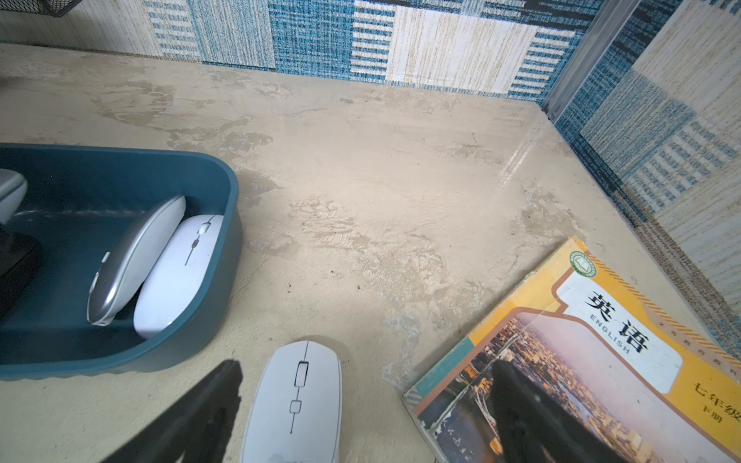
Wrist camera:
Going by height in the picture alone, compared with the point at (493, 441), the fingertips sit higher.
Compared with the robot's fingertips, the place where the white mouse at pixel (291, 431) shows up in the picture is lower.
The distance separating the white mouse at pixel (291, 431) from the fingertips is 99 millimeters.
